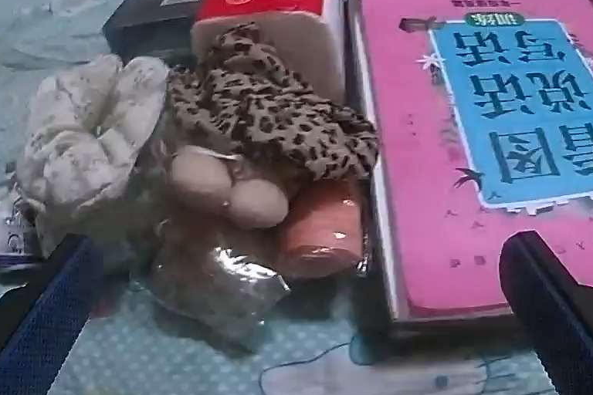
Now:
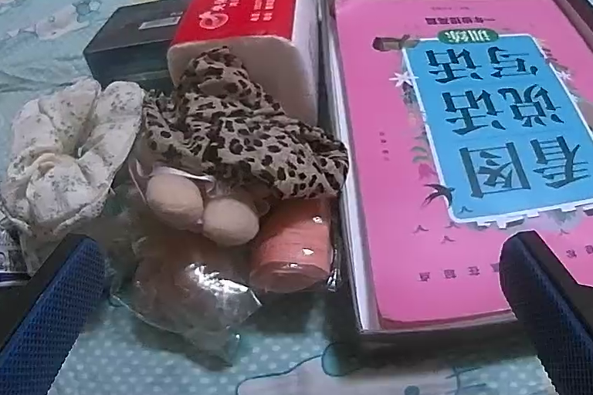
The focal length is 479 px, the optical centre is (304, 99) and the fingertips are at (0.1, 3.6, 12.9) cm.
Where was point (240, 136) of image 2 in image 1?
[270, 114]
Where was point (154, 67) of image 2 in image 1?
[177, 44]
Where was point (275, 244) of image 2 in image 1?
[304, 227]
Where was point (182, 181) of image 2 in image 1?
[209, 161]
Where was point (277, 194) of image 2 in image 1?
[308, 175]
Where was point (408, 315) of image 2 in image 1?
[438, 302]
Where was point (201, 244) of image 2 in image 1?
[225, 227]
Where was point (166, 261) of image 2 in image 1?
[190, 244]
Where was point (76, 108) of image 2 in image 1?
[97, 84]
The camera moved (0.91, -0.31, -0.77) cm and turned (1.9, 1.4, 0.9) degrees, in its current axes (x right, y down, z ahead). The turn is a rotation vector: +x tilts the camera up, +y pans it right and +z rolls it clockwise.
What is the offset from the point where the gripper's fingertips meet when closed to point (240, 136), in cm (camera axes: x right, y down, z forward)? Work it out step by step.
In image 1: (270, 114)
Lens distortion: small
With the camera's turn undone = (270, 114) rotated by (-1.9, -1.4, -0.9) degrees = (259, 131)
Shift in x = 259 - 240 = 19 px
Pixels from centre = 259 - 304 = -45 px
Depth = (focal length * move right - pixels from centre * move ahead) / shift = (479 * 0.91 - (-45) * (-0.77)) / 19 = (435.89 - 34.65) / 19 = 401.24 / 19 = 21.1 cm
Right of the camera = (x - centre x) * depth / focal length = (240 - 304) * 21.1 / 479 = -2.8 cm
Down from the camera = (y - centre y) * depth / focal length = (136 - 99) * 21.1 / 479 = 1.6 cm
Offset = (right, down, depth) - fingertips = (-2.8, 1.6, 21.1) - (0.1, 3.6, 12.9) = (-2.9, -2.0, 8.2) cm
Between the fingers? no
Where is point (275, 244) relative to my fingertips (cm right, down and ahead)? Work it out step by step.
In image 1: (304, 227)
Lens distortion: too large to triangulate
Estimated depth ~ 20.1 cm
Right of the camera ~ -1.3 cm
Down from the camera ~ 6.3 cm
Offset = (right, down, depth) - fingertips = (-1.3, 6.3, 20.1) - (0.1, 3.6, 12.9) = (-1.4, 2.7, 7.2) cm
Between the fingers? no
